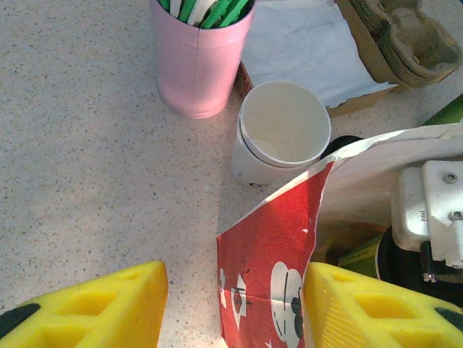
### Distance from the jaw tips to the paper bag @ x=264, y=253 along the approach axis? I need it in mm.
36 millimetres

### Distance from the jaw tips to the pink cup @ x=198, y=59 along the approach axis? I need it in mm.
231 millimetres

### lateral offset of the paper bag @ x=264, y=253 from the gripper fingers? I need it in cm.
right by 1.4 centimetres

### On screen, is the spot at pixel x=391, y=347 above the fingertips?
no

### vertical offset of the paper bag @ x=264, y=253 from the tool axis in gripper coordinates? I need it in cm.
down by 2.3 centimetres

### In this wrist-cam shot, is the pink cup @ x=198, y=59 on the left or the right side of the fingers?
left

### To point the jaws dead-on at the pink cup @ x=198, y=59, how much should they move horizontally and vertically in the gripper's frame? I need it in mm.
left by 38 millimetres; up by 47 millimetres

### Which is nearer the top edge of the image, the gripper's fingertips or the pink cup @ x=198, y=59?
the pink cup @ x=198, y=59

